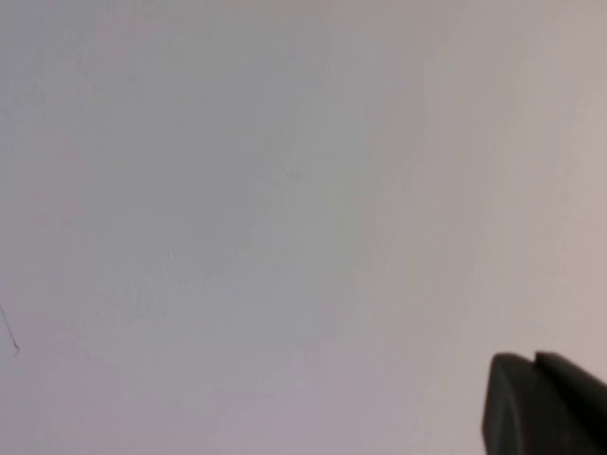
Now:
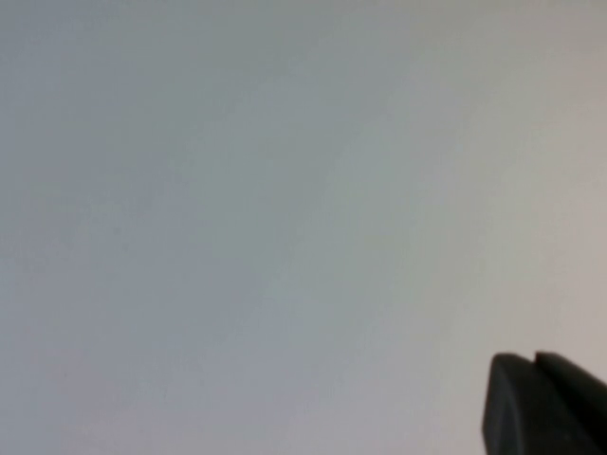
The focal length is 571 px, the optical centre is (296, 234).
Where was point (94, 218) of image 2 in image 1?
[107, 55]
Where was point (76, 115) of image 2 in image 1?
out of view
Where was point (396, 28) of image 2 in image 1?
out of view
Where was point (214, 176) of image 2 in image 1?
[241, 24]
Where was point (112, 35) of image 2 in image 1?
out of view
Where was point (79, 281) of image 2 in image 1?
[87, 121]
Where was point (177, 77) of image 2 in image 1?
out of view
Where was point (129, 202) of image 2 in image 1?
[146, 41]
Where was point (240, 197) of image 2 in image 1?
[266, 51]
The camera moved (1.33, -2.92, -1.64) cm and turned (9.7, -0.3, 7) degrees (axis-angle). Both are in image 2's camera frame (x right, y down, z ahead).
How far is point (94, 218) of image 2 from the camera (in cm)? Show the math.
Match in image 1: (107, 55)
Lens distortion: small
With the camera's turn undone = (107, 55) rotated by (-9.7, 0.3, -7) degrees = (103, 180)
Shift in y = 180 - 218 = -38 px
Pixels from centre = 180 - 234 = -54 px
Depth = (focal length * move down - pixels from centre * move ahead) / shift = (571 * (-2.92) - (-54) * (-1.64)) / (-38) = (-1667.32 - 88.56) / (-38) = -1755.88 / (-38) = 46.2 cm
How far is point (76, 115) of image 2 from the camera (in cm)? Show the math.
Match in image 1: out of view, so can't triangulate
Depth ~ 44.3 cm
